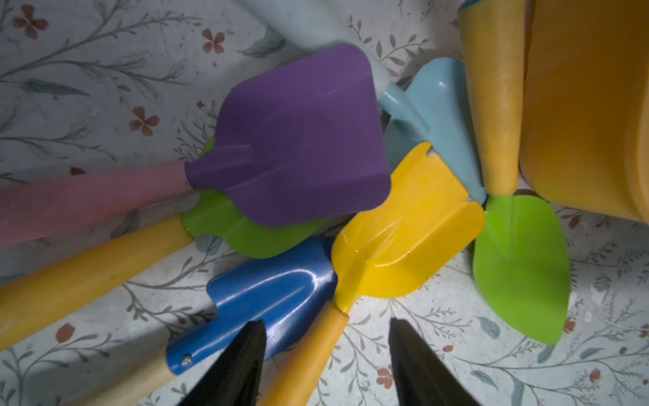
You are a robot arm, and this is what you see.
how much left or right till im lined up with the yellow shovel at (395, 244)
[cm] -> 4cm right
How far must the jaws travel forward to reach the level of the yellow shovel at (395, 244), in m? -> 0.05m
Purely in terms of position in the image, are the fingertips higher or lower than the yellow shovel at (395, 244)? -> lower
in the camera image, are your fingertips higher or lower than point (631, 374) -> higher
